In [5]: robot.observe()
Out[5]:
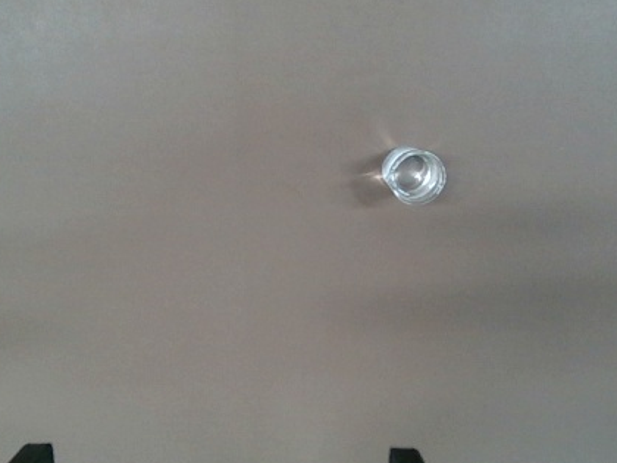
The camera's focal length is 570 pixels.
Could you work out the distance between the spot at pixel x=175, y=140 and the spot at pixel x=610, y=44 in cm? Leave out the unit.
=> 41.6
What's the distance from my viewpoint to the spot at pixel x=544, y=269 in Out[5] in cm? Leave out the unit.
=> 60.5
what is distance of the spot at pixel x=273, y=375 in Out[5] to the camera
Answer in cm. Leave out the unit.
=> 62.3
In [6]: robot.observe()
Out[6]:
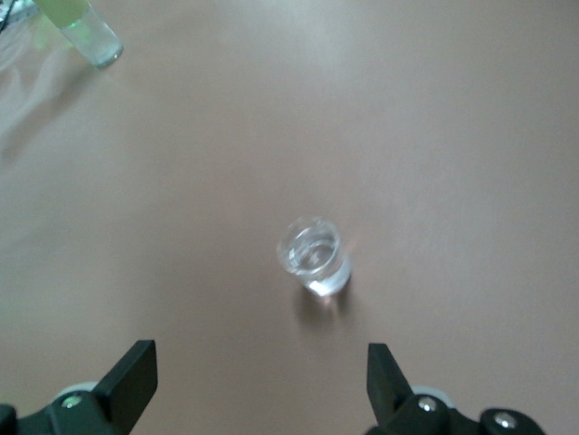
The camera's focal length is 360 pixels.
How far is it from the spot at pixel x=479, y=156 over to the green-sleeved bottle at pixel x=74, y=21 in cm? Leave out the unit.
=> 67.4
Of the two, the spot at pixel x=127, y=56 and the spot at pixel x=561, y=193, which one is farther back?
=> spot at pixel x=127, y=56
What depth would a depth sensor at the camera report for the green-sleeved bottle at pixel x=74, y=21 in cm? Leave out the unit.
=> 61.3
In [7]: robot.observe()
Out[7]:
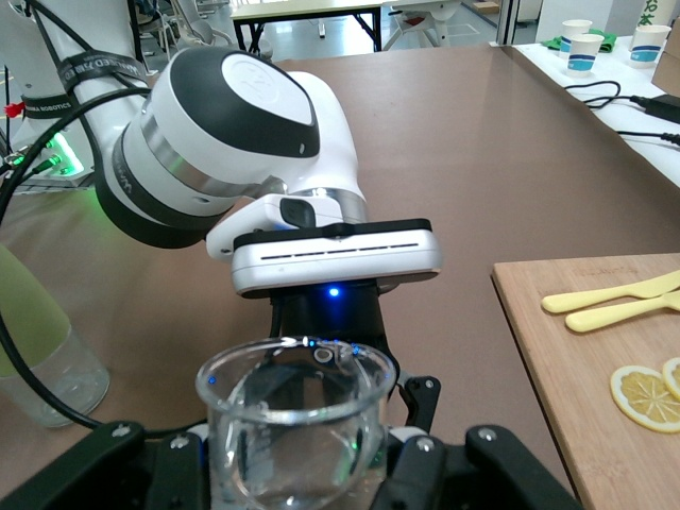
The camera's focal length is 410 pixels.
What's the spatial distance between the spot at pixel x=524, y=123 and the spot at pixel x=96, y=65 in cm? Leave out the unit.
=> 75.5
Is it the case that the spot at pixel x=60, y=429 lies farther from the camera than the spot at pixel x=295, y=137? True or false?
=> true
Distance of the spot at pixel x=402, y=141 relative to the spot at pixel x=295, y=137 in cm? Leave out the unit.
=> 58.3
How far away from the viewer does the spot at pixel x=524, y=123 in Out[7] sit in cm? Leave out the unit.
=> 81.8
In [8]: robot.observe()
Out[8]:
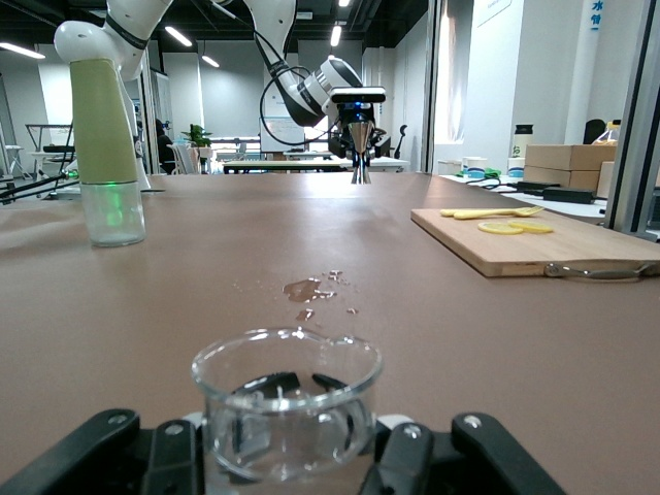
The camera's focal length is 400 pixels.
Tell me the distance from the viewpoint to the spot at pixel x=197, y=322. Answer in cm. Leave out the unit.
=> 30.5
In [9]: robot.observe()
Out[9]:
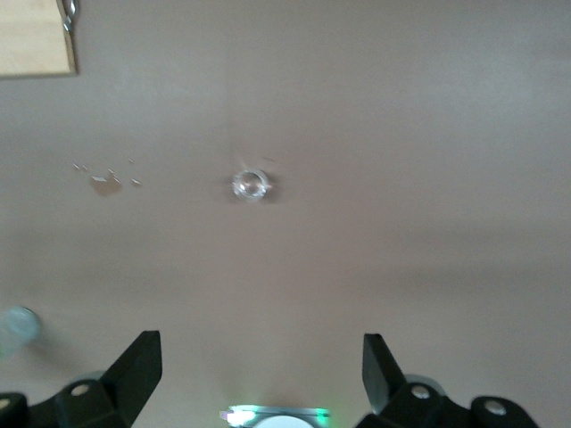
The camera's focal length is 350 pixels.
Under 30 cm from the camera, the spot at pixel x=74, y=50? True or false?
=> false
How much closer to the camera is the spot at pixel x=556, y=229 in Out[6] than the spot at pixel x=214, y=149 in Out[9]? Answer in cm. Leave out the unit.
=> 29.9
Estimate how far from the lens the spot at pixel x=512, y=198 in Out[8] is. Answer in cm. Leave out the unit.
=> 98.4
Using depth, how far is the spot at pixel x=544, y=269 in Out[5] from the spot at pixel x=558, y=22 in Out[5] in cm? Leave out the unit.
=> 23.9
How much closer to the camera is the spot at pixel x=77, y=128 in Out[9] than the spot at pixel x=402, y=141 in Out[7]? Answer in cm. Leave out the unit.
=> 22.0
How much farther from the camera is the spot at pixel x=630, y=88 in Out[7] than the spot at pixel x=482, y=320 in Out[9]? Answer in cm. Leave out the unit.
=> 30.8
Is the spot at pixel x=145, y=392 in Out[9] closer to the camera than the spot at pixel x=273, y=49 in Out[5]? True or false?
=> true
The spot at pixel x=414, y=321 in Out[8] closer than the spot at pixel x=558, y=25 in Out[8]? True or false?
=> true
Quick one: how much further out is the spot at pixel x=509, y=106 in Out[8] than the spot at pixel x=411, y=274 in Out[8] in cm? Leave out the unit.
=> 245.8
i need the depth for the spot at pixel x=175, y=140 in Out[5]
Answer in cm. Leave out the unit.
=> 55.3
